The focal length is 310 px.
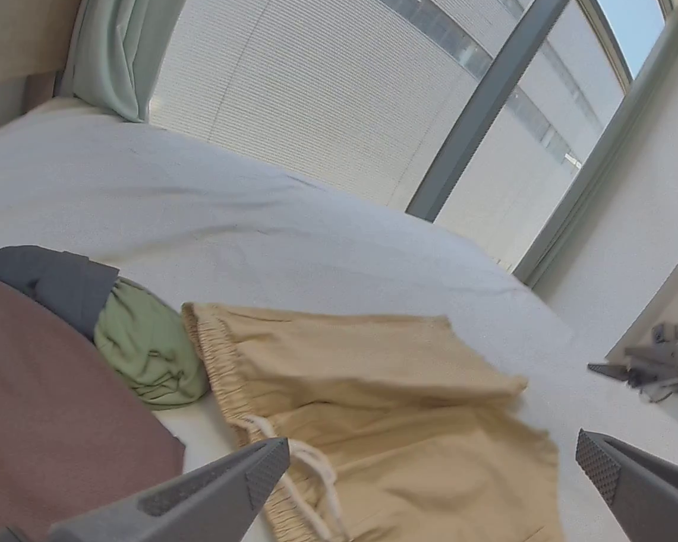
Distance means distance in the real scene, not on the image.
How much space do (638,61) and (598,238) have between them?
55.73 inches

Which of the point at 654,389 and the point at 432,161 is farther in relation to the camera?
the point at 432,161

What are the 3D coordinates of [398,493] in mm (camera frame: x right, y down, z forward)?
(46, 215, 252)

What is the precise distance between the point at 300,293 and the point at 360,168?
3.480 ft

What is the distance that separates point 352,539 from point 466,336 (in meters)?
0.47

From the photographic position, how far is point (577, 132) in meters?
1.51

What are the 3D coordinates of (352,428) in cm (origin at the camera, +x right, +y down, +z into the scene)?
(0.7, 15.3, 28.2)

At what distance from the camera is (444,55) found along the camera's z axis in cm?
118.7

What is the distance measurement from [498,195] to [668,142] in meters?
1.30

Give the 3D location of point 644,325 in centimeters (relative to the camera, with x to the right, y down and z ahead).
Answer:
(209.7, 37.7, 143.7)

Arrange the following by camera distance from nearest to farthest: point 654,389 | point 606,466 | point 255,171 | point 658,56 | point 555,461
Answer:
point 606,466 < point 654,389 < point 555,461 < point 255,171 < point 658,56

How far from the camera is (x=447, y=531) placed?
0.22 m

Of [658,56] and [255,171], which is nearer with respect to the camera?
[255,171]

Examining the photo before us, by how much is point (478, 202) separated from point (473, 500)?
1.62m

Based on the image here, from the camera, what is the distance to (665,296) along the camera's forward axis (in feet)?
4.40

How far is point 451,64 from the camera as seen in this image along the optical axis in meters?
1.22

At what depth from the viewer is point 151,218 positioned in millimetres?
484

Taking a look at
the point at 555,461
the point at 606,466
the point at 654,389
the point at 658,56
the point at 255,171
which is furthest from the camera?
the point at 658,56

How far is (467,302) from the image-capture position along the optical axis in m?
0.76

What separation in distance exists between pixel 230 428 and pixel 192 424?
0.115 ft

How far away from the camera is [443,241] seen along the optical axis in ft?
4.19

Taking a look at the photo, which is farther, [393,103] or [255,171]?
[393,103]

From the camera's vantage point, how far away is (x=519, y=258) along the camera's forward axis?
1.96 metres
